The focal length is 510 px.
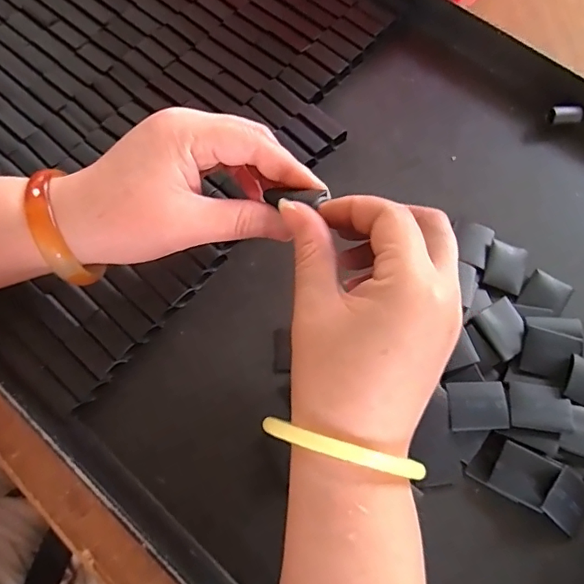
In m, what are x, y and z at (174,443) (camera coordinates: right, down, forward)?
(-0.069, 0.089, 0.301)

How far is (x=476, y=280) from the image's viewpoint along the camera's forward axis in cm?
31.9

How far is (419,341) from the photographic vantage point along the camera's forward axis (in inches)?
7.77

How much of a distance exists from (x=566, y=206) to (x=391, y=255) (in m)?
0.203

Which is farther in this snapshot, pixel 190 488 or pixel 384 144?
pixel 384 144

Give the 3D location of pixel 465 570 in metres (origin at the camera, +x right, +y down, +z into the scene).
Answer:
(0.091, 0.147, 0.274)

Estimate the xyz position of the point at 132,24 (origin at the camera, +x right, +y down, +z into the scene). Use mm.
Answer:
(-119, -200, 377)

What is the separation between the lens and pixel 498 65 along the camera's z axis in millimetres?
374

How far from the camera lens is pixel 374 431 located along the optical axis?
7.82 inches

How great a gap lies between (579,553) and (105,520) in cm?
26.1

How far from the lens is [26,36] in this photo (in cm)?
37.5

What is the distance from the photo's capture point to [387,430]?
0.200m

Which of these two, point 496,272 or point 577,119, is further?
point 577,119

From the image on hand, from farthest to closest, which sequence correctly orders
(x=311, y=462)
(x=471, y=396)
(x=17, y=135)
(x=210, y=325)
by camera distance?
(x=17, y=135)
(x=210, y=325)
(x=471, y=396)
(x=311, y=462)

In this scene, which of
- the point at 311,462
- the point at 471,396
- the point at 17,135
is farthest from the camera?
the point at 17,135

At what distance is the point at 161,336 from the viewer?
315 millimetres

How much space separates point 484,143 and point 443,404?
190 millimetres

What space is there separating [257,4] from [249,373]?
276mm

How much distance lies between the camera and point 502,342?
0.299 meters

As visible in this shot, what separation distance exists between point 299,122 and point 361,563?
0.269m

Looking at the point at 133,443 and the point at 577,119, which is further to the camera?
the point at 577,119

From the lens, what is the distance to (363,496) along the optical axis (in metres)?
0.197
